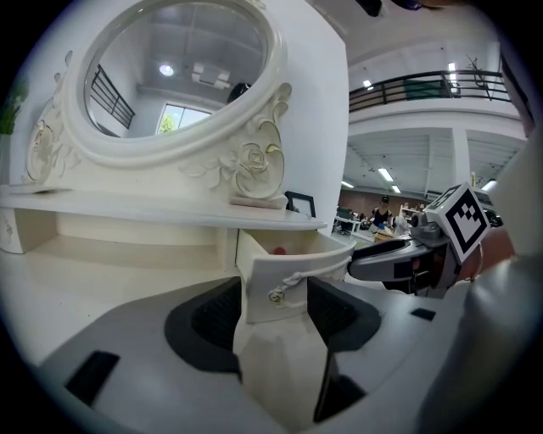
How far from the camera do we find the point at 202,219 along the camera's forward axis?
121 millimetres

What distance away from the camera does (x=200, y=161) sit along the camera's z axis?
8.16 inches

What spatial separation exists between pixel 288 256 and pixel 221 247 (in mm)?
137

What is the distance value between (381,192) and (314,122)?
5.171 m

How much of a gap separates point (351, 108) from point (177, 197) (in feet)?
11.420

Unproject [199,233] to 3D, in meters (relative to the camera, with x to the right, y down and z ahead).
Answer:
(-0.137, 0.036, 0.223)

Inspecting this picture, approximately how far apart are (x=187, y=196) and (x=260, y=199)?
0.144 meters

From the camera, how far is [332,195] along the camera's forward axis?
478 millimetres

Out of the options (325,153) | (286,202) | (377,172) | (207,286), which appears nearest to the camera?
(207,286)

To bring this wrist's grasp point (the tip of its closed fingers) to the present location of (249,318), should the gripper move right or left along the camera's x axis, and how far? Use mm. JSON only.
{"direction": "left", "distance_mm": 29}

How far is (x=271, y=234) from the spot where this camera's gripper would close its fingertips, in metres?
0.101

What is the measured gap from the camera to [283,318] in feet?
0.358

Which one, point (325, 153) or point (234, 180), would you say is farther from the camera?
point (325, 153)

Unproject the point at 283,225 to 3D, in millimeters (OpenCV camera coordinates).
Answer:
(15, 14, 163)

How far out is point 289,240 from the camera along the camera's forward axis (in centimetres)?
22.9

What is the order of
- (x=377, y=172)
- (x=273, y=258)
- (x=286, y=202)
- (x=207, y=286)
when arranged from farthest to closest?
(x=377, y=172)
(x=286, y=202)
(x=273, y=258)
(x=207, y=286)

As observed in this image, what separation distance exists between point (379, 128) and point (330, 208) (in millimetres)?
2495

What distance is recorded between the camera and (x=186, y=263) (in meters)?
0.164

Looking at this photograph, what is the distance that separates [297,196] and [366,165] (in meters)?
4.196

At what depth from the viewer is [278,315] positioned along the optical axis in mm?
106

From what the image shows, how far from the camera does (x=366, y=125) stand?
1.796m

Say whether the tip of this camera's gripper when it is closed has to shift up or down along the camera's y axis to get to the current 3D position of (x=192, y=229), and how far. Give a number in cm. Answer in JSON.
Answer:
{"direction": "up", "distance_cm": 2.6}

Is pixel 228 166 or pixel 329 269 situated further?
pixel 228 166

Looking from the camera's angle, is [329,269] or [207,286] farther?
[329,269]

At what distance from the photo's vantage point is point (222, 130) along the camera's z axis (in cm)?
19.9

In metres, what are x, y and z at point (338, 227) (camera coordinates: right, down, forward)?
(2.374, 0.463, 4.298)

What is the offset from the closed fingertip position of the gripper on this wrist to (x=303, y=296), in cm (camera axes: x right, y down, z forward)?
(2.2, 2.6, 0.0)
